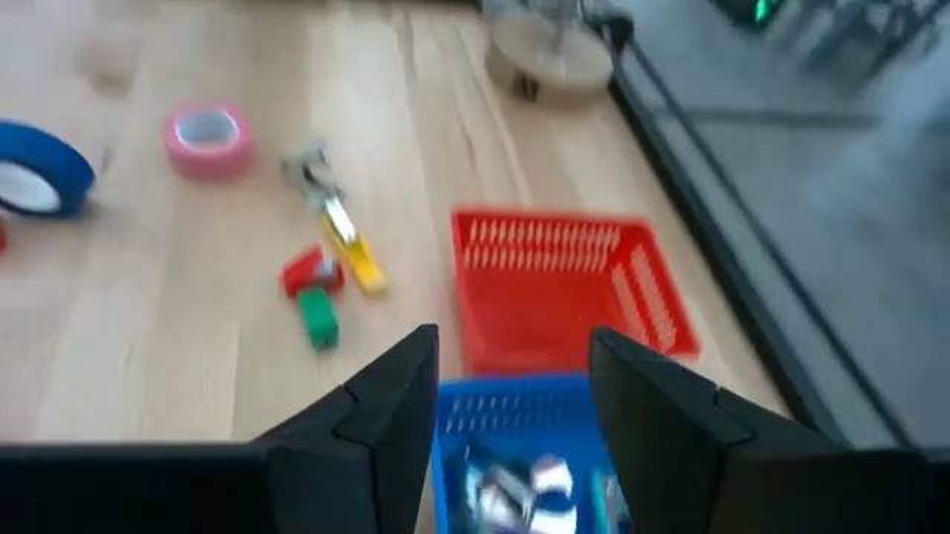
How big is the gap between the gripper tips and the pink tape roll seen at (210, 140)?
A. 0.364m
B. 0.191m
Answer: A.
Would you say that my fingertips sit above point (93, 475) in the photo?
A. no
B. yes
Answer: B.
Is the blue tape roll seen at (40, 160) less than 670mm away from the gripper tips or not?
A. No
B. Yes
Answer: B.
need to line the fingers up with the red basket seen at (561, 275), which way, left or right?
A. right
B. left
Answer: A.
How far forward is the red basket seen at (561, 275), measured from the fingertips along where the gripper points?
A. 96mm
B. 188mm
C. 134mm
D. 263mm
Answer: D.
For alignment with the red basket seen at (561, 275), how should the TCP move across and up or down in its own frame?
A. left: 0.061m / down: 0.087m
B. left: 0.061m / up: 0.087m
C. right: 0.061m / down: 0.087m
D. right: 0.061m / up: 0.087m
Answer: C.
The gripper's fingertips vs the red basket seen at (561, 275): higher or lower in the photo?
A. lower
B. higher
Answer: A.
